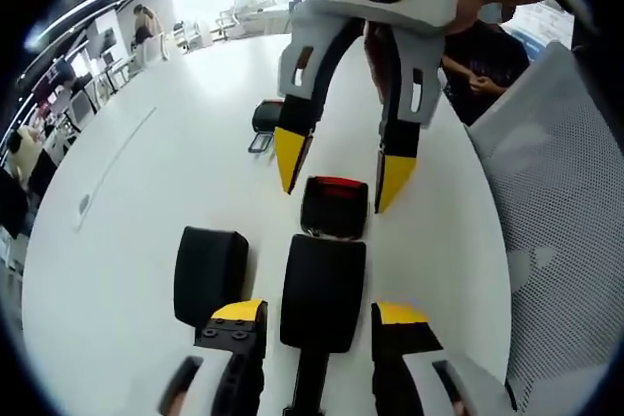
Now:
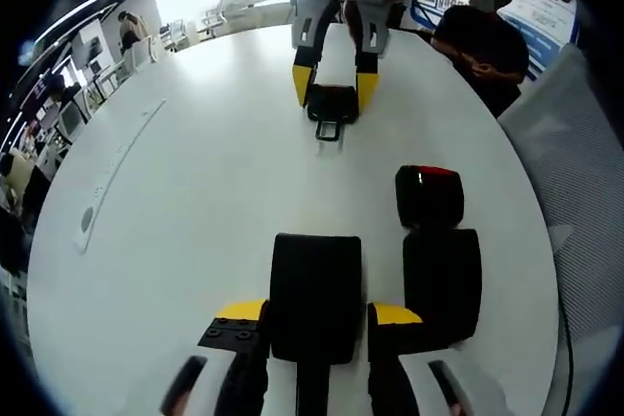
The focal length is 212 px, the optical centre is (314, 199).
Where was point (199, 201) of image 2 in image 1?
[168, 189]
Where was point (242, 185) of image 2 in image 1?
[199, 180]
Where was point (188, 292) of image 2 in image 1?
[146, 255]
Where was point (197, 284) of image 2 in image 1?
[153, 250]
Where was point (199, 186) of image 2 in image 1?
[171, 178]
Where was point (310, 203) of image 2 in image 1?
[241, 199]
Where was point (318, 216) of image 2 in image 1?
[244, 210]
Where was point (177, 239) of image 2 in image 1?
[148, 216]
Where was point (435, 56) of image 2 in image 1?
hidden
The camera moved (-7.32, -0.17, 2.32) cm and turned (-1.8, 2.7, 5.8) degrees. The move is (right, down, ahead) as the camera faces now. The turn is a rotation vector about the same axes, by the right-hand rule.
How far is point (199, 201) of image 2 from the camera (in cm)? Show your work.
Same point in image 1: (168, 189)
Lens distortion: too large to triangulate
Estimated depth ≈ 16.6 cm
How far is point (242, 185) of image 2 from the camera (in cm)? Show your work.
Same point in image 1: (199, 180)
Lens distortion: too large to triangulate
Estimated depth ≈ 17.3 cm
